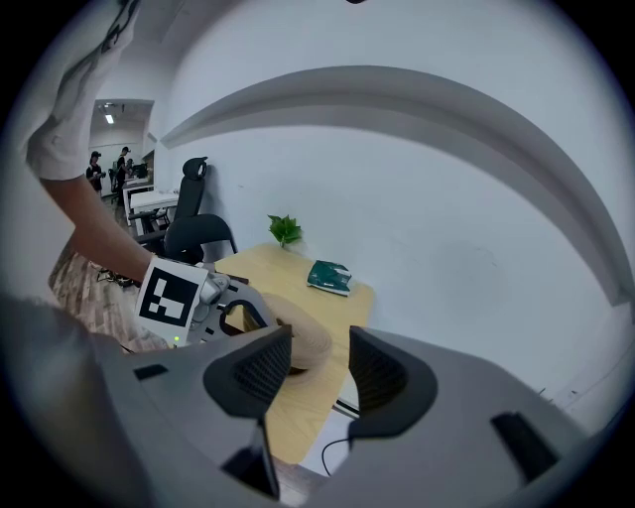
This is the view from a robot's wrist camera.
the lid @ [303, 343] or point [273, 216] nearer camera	the lid @ [303, 343]
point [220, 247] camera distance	110.2 cm
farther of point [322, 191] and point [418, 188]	point [322, 191]
